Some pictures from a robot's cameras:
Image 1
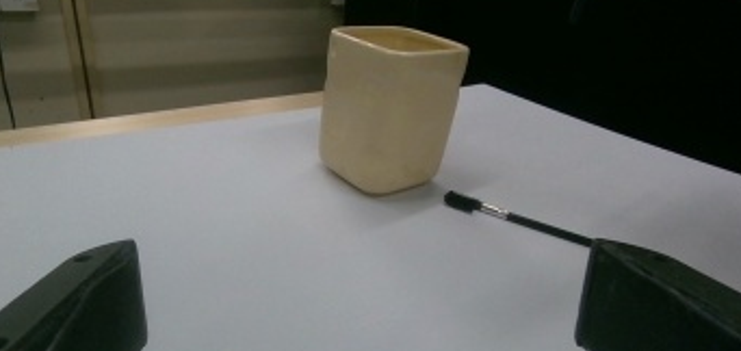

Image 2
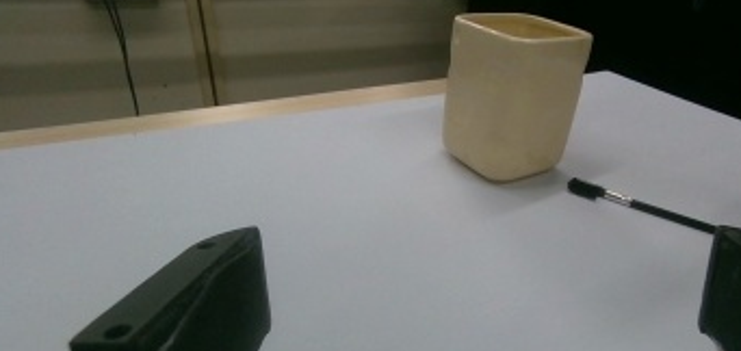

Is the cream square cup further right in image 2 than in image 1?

Yes

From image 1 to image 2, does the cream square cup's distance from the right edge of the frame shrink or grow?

Shrink

